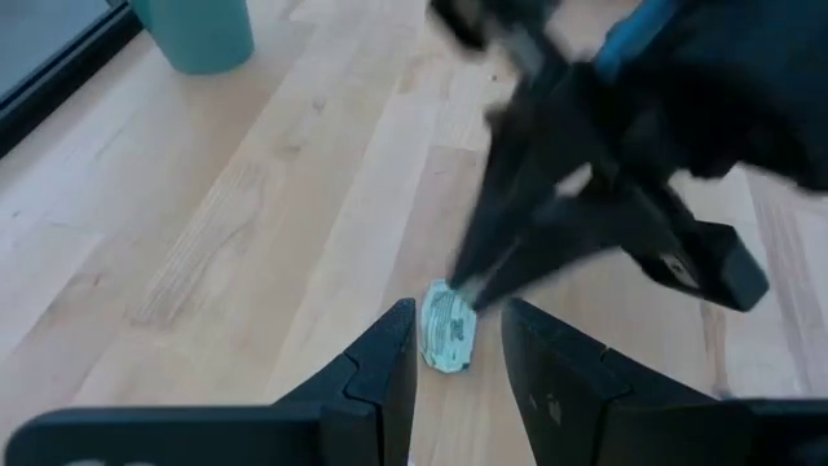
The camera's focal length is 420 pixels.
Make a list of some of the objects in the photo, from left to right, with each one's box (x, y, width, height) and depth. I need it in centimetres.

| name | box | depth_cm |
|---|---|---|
| teal cup | [131, 0, 123, 75] | 32.2 |
| small white packet | [420, 280, 57, 93] | 22.4 |

